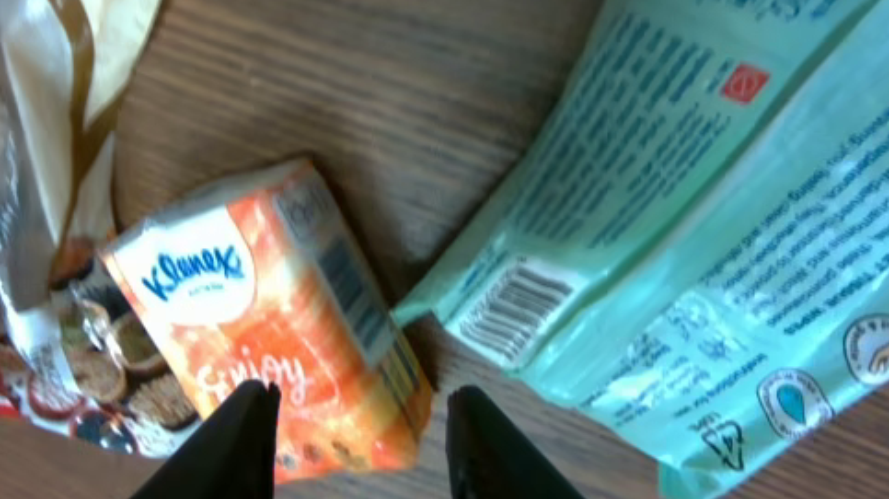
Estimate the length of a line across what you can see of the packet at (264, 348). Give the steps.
True span ≈ 5.2 cm
Edge pixels: (188, 389), (377, 289)
Span in the image = √((377 - 188)² + (389 - 289)²) = 214 px
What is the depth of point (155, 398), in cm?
16.7
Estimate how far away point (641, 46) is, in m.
0.088
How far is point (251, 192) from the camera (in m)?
0.122
